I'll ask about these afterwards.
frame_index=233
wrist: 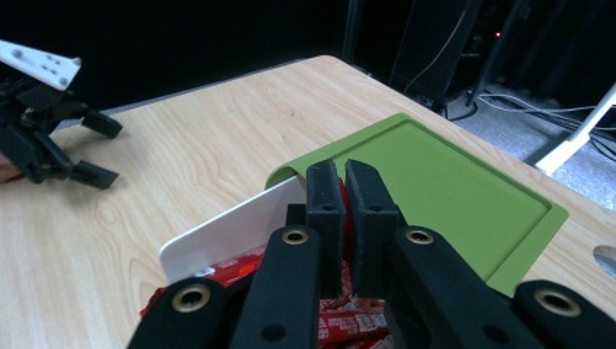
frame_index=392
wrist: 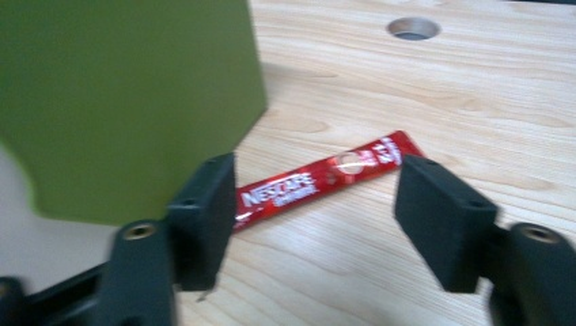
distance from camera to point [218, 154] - 19.0cm.
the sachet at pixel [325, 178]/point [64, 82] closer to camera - Point [64, 82].
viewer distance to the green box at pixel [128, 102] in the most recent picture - 12.3cm.
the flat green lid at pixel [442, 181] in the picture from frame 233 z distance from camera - 21.6cm.
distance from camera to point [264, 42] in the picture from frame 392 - 30.9cm.
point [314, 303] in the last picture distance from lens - 13.8cm.
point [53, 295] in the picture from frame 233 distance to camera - 26.3cm.
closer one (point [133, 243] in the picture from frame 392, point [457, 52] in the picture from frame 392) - Point [133, 243] in the picture from frame 392.
